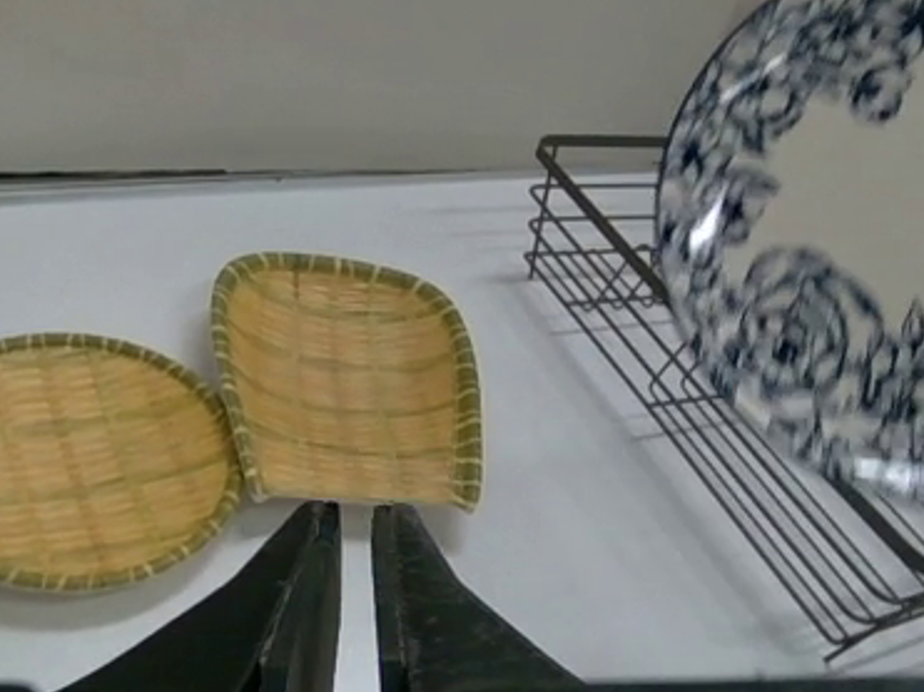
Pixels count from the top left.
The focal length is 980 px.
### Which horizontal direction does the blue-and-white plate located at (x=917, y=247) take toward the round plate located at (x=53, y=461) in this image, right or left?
Left.

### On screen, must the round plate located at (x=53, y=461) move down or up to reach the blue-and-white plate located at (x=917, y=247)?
Up.

